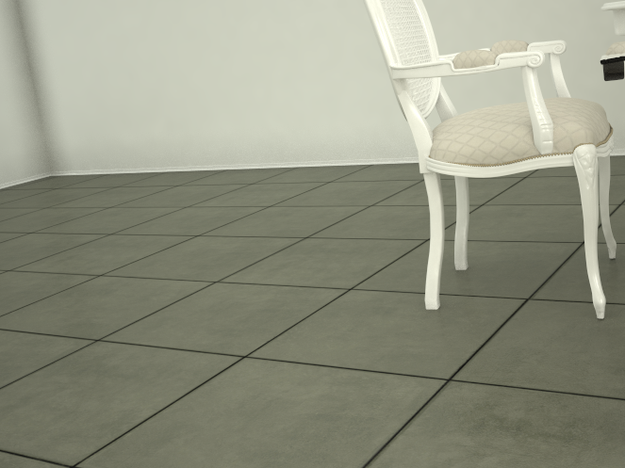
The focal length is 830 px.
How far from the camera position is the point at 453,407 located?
1.85 m

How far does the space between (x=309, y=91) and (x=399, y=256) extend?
263 cm

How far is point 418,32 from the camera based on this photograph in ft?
8.69

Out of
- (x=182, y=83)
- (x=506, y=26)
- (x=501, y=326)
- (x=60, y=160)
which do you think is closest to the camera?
(x=501, y=326)

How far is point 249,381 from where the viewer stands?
7.09 feet

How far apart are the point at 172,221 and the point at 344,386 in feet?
8.26

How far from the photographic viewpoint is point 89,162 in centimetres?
683

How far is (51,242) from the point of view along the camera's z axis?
429 cm

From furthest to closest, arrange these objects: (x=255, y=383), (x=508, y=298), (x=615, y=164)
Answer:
(x=615, y=164) > (x=508, y=298) > (x=255, y=383)

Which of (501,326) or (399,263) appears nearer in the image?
(501,326)

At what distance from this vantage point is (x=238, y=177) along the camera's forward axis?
5.59 meters

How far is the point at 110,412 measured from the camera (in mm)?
2097

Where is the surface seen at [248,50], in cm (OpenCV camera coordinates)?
(-44, -126, 569)

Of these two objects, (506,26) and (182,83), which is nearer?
(506,26)

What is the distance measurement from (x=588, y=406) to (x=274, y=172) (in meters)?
3.98

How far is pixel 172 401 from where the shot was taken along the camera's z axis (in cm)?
211

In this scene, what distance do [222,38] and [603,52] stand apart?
2.63 metres

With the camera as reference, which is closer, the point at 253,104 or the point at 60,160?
the point at 253,104

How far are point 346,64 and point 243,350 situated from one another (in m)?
3.27

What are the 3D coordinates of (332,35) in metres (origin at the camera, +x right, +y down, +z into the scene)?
(0.13, -1.28, 5.30)

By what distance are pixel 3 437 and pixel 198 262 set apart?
149 centimetres

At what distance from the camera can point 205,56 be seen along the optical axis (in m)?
5.90

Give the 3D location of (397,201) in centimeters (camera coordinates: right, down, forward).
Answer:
(42, -16, 410)
